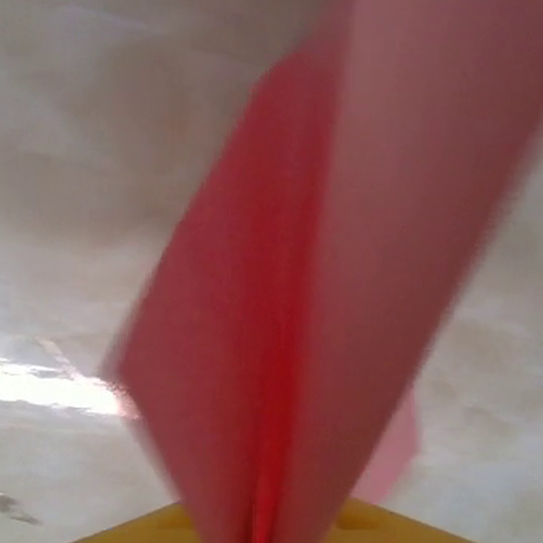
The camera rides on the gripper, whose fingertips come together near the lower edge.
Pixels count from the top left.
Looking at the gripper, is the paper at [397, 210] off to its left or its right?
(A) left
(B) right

B

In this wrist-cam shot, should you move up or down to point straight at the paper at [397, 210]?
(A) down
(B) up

B

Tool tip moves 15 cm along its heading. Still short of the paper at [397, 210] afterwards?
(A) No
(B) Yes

A

